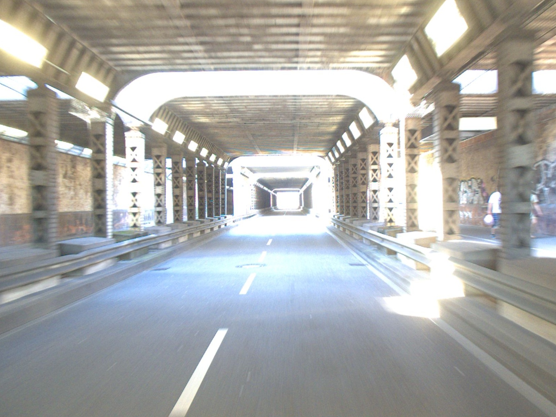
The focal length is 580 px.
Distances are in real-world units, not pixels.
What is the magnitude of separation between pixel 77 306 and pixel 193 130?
16.8 m

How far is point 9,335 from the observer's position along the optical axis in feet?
25.5

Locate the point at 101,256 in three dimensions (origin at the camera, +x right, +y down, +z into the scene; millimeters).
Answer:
(-3835, 993, 12815)

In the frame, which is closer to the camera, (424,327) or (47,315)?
(424,327)

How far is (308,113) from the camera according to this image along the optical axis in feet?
72.5

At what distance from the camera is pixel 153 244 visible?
684 inches

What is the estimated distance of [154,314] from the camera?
8.59 m

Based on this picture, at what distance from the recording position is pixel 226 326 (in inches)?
296

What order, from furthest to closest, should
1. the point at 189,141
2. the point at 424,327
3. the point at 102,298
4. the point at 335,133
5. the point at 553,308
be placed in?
the point at 335,133 → the point at 189,141 → the point at 102,298 → the point at 424,327 → the point at 553,308

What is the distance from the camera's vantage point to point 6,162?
2267 cm

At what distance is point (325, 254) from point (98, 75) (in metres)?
8.15

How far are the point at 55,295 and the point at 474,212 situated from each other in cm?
2280

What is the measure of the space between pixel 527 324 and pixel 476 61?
5669mm

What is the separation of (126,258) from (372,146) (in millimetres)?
9776

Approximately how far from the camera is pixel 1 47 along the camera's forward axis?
9.23 metres

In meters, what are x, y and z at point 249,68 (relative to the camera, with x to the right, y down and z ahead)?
(-0.71, -3.34, 14.54)

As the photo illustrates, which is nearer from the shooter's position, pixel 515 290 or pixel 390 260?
pixel 515 290

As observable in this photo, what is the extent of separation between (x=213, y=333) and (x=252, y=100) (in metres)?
12.8

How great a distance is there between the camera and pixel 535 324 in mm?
6092

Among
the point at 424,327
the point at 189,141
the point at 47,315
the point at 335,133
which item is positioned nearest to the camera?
the point at 424,327

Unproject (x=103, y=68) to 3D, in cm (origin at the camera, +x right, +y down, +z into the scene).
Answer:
(-403, -308, 1360)

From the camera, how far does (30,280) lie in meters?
9.32

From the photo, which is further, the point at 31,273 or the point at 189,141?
the point at 189,141
